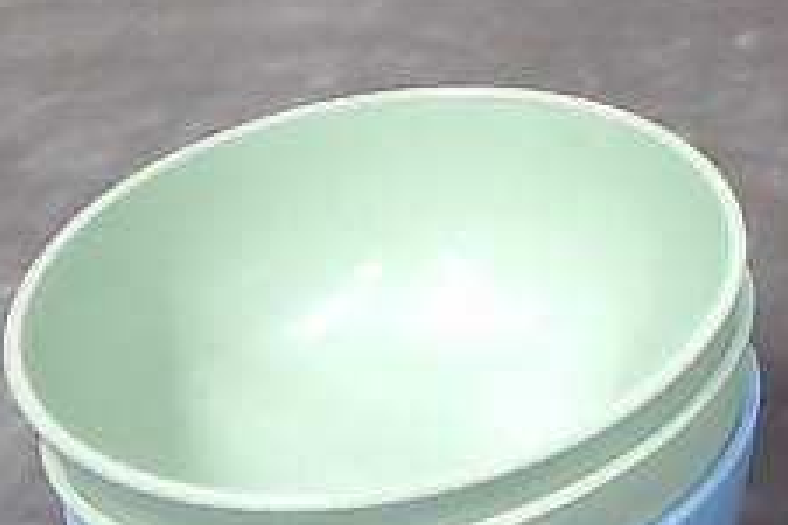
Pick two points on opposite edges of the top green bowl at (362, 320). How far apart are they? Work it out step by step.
Physical size ≈ 12.8 cm
Opposite edges: (14, 395), (743, 236)
Apparent size = sqrt((743 - 14)^2 + (395 - 236)^2) = 746 px
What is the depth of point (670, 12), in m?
0.610
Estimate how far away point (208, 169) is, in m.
0.335
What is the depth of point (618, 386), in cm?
34.4
